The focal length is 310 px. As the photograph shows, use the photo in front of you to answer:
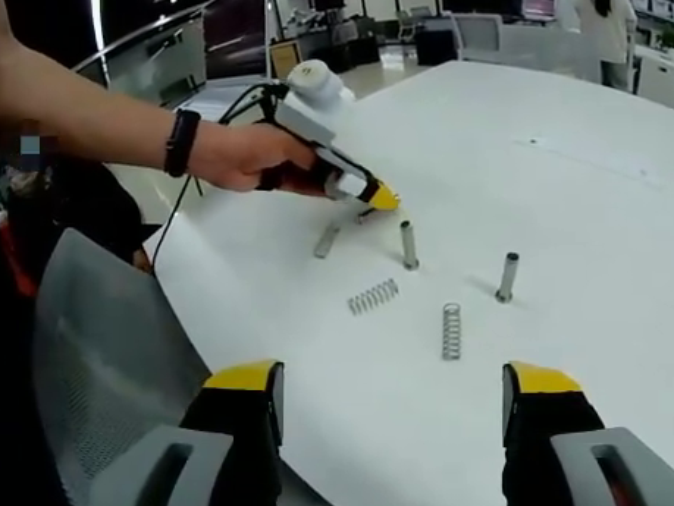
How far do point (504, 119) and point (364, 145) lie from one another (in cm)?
30.0

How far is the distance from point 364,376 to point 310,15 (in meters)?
5.791

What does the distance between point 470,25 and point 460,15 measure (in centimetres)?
12.0

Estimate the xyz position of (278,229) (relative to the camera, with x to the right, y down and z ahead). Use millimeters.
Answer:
(-84, -33, 439)

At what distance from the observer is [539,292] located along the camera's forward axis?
0.257 meters

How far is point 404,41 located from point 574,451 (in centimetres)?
573.7

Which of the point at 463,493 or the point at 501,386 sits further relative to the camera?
the point at 501,386

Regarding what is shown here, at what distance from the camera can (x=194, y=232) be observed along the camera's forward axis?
49.8 cm

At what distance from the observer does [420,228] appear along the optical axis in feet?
1.204

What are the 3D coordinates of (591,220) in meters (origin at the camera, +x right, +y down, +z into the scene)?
(0.315, -0.036, 0.293)

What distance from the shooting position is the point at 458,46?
189.1 centimetres

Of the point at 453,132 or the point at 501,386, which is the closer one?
the point at 501,386

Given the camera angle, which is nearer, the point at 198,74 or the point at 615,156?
the point at 615,156

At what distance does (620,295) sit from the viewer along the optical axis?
0.708 feet

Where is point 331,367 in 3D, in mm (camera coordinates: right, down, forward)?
(-8, 104, 270)

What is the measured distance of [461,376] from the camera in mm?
229

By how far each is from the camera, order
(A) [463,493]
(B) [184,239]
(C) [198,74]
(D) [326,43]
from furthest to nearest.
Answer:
(C) [198,74] → (D) [326,43] → (B) [184,239] → (A) [463,493]

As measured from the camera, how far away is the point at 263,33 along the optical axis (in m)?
0.464

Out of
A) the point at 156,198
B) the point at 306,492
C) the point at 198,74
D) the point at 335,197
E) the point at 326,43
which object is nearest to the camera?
the point at 306,492

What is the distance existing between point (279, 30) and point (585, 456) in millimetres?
6431

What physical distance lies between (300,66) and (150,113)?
0.499 ft

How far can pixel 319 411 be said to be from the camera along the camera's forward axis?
0.242 m

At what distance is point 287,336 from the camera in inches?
12.06
